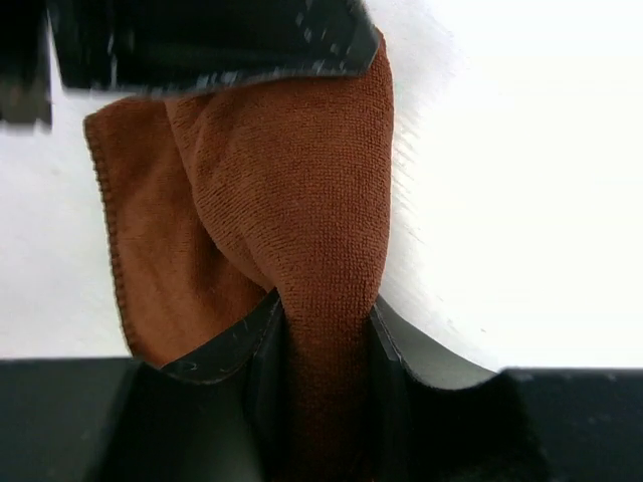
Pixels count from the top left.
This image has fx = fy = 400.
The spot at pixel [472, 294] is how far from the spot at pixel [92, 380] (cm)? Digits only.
16.7

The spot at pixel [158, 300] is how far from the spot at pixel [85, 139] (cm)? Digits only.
7.7

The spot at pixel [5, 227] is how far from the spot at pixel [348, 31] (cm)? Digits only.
18.7

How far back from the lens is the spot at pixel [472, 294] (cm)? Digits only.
17.7

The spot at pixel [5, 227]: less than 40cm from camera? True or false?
True.

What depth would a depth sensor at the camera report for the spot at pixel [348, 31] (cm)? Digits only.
11.2

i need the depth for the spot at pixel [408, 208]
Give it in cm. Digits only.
17.5

